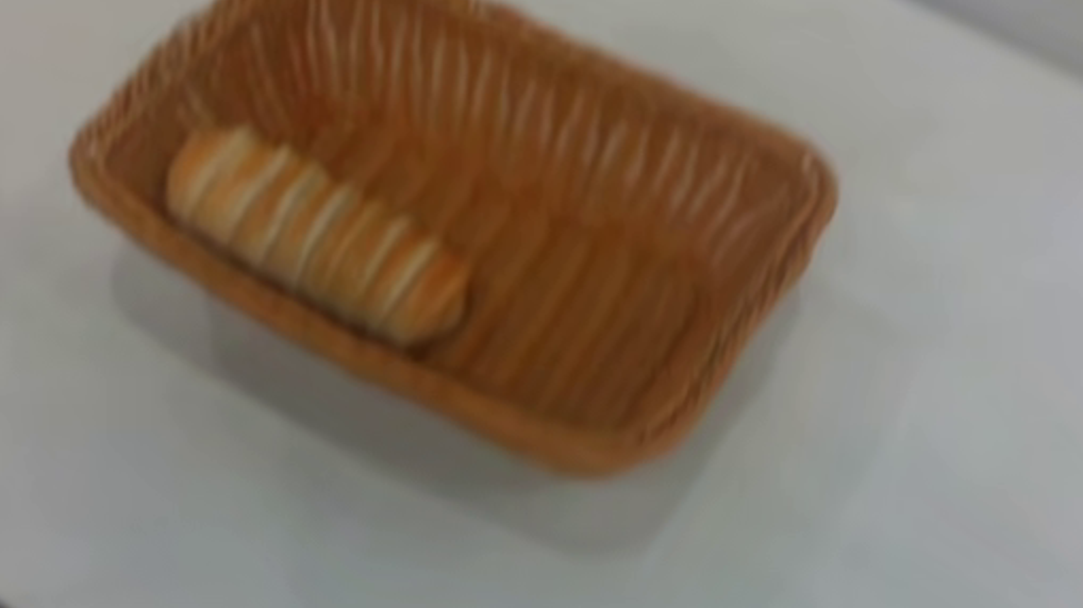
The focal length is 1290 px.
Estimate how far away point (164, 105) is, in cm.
57.7
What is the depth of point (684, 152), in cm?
60.0
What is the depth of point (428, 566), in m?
0.567
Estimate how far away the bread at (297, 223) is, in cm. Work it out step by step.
Real size ≈ 14.6 cm
Edges: (176, 154), (460, 317)
Size in the image = sqrt((460 - 176)^2 + (317 - 154)^2) = 327 px
Depth = focal length * real size / size in the image = 1290 * 14.6 / 327 = 57.6 cm
